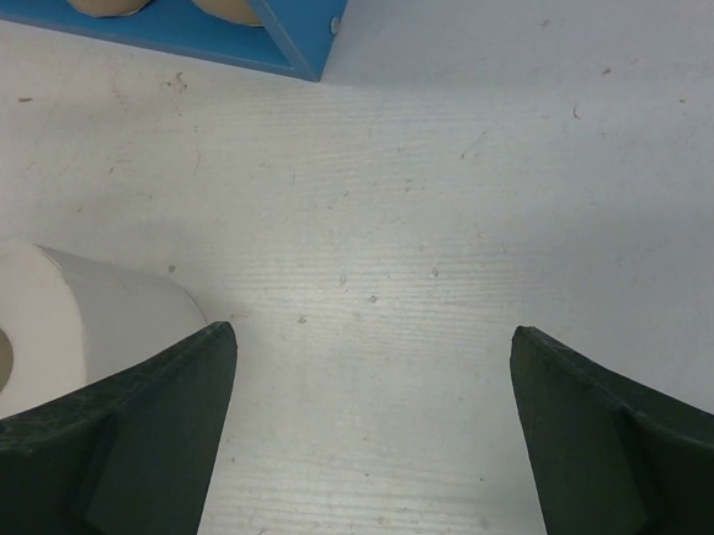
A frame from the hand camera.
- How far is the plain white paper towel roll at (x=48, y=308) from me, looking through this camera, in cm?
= 23.5
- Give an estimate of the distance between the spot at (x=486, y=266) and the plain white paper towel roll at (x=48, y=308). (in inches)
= 8.3
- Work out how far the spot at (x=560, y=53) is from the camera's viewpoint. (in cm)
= 29.6
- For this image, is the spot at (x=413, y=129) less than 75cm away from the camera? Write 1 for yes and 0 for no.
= 1
